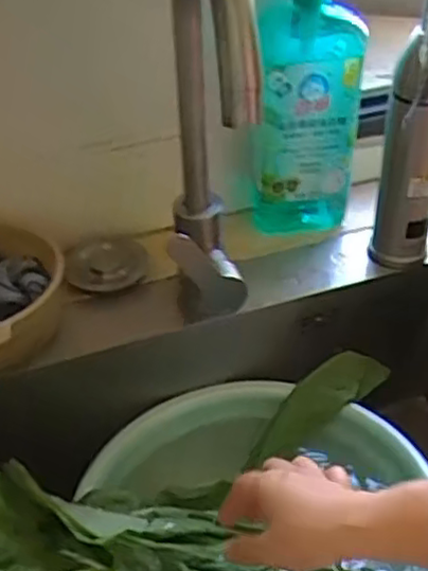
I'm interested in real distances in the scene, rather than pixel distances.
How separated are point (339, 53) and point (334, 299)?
0.739 feet

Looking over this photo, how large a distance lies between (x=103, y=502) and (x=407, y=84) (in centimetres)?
42.8

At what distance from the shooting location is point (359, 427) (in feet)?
2.28

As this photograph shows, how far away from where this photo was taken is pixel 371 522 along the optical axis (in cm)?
41.0

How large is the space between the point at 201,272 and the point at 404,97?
8.79 inches

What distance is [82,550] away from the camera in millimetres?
520

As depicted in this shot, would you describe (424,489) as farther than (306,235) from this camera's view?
No

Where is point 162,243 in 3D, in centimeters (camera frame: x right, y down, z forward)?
(-5.4, -4.4, 76.7)

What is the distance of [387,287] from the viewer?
721 mm

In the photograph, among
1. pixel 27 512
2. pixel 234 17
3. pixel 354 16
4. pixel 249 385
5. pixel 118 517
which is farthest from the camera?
pixel 249 385

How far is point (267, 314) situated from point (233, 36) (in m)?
0.34

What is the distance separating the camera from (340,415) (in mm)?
700

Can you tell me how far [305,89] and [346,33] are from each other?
0.06 meters

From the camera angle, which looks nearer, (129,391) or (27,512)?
(27,512)

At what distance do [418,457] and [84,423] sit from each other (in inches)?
13.57

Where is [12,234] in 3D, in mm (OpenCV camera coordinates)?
(-187, -46, 681)

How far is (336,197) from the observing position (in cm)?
74.5

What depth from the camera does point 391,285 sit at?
721 mm

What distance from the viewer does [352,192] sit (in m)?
0.81

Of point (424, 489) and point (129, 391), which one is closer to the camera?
point (424, 489)

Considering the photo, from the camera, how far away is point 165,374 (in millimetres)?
737

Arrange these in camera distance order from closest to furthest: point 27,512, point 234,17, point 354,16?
point 234,17 < point 27,512 < point 354,16

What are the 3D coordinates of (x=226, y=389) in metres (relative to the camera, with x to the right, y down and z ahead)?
(0.012, 0.104, 0.715)
